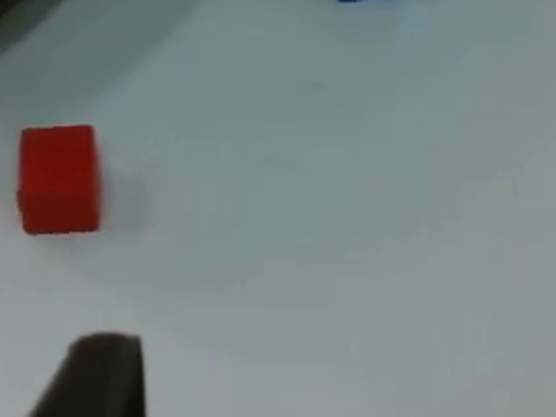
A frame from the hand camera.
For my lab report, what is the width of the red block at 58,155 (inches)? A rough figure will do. 1 in, roughly.
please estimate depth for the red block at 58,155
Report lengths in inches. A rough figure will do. Estimated at 18 in.
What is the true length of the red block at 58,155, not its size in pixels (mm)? That's around 40 mm.
